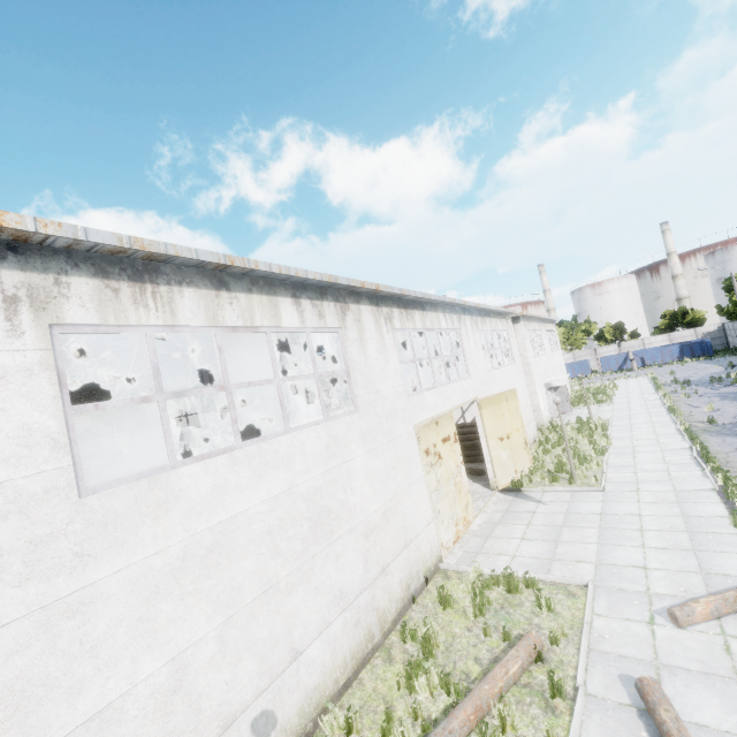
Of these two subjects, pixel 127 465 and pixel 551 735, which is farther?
pixel 127 465

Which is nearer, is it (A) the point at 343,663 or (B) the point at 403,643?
(A) the point at 343,663

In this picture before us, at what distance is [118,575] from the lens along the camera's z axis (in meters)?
4.43

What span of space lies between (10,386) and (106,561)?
2261 mm

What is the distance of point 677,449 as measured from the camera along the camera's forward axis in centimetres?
1588

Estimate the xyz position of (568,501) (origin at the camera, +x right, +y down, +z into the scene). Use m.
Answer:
(7.07, 4.71, 13.04)

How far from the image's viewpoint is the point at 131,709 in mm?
4285

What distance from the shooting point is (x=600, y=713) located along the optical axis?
5500 millimetres

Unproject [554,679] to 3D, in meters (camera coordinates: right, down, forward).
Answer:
(2.98, 5.00, 5.91)

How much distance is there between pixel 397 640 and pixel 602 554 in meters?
5.70

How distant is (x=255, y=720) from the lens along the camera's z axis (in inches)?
213

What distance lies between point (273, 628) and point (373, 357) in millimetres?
6151

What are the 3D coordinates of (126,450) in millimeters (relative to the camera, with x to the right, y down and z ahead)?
(-12498, 4245, 19000)

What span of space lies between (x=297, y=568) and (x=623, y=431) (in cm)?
2093

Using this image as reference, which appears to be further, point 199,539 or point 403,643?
point 403,643

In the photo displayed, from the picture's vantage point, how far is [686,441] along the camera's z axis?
16516mm

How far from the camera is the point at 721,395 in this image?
79.3 ft

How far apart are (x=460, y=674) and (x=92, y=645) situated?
596 cm

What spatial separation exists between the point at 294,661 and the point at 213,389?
15.4 feet

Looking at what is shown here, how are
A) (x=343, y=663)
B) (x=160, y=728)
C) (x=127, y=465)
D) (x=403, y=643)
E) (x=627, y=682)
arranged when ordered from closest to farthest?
1. (x=160, y=728)
2. (x=627, y=682)
3. (x=343, y=663)
4. (x=403, y=643)
5. (x=127, y=465)

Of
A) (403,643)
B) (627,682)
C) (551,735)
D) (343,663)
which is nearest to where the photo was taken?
(551,735)

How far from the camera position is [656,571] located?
8.37 meters

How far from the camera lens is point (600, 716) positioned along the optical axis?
545 centimetres
